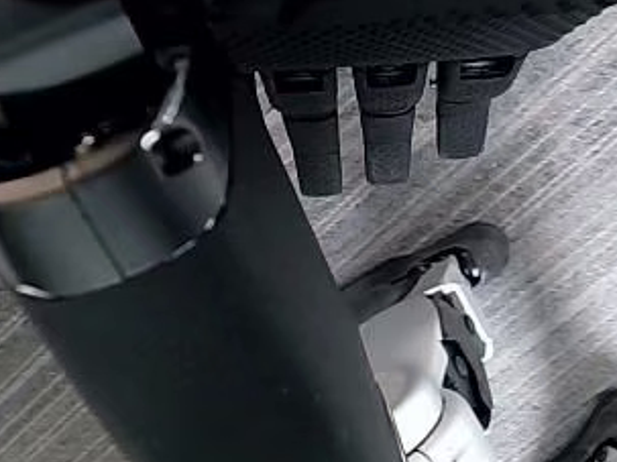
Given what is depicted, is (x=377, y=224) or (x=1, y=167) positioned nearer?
(x=1, y=167)

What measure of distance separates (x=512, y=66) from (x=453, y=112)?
3.0 centimetres

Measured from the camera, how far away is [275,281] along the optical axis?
2.70 inches

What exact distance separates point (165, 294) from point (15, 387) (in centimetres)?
71.4

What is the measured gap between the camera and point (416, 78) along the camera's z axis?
0.118m

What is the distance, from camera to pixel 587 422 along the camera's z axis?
0.606m

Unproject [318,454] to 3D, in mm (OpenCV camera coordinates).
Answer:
(1, 29, 78)

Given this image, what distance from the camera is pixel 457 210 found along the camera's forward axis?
59.0cm

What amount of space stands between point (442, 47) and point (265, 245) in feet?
0.111

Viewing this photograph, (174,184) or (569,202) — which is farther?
(569,202)

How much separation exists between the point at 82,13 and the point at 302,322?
1.57 inches

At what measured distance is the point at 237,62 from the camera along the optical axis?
0.242ft

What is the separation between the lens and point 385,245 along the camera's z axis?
0.605 metres

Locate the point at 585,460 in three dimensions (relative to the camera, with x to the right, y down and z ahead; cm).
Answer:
(27.2, 22.6, 59.0)

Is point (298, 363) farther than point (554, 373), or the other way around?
point (554, 373)

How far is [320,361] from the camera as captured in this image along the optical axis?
0.076 meters

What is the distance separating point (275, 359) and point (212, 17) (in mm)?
38

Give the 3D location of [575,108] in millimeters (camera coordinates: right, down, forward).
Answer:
(245, -112, 560)

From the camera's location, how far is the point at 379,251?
23.89 inches

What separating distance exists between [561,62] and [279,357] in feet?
1.844

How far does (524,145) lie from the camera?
0.571m
